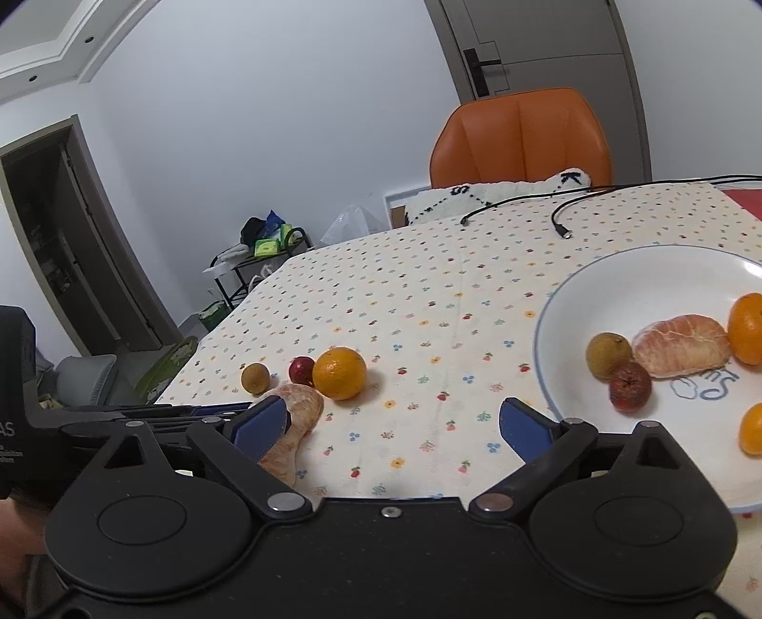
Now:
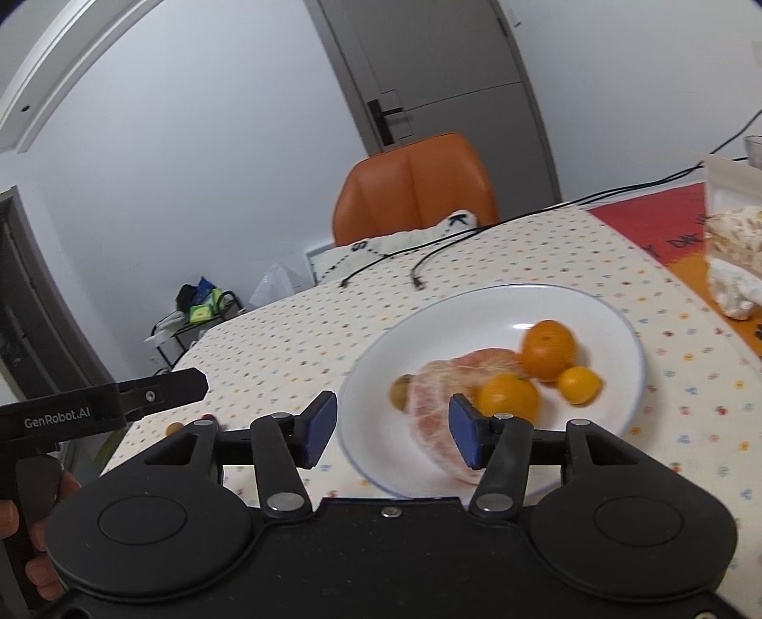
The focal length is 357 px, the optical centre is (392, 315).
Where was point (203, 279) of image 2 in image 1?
[272, 213]
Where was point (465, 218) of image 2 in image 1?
[578, 177]
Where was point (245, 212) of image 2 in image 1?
[325, 148]
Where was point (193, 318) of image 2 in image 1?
[258, 252]
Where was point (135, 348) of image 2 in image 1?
[193, 278]
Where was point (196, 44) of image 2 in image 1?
out of view
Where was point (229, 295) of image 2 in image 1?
[298, 232]
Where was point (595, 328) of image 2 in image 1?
out of view
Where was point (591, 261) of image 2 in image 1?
[744, 243]
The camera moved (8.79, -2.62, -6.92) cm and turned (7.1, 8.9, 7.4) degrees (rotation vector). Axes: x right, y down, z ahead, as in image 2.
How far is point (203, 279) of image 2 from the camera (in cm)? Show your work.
In image 1: (272, 213)
Lens distortion: too large to triangulate
Estimated depth ≈ 188.2 cm
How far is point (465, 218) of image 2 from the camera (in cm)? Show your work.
In image 1: (578, 177)
Lens distortion: too large to triangulate
Estimated depth ≈ 81.5 cm
